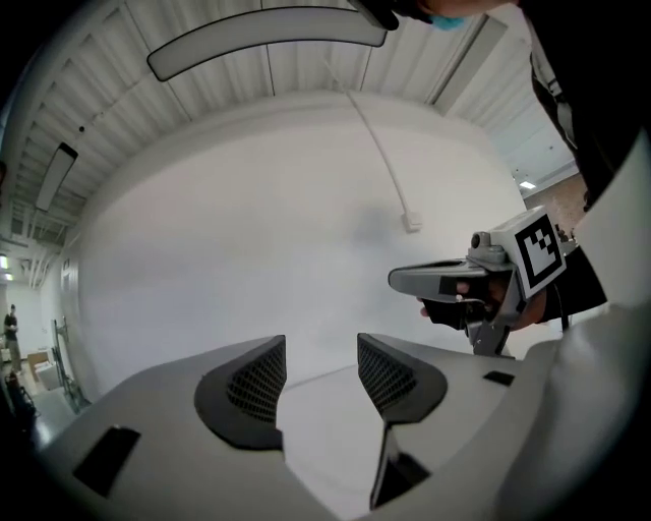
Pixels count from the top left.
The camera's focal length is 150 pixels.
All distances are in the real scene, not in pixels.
From pixel <185, 281> to pixel <221, 164> it is 654 millimeters.
The 3D distance between pixel <246, 203> and pixel <382, 226> comes to 656 millimeters.
The vector from pixel <415, 172> to pixel <352, 210> has a length of 508 millimeters.
The scene depth at pixel <352, 210> is 689 millimeters.
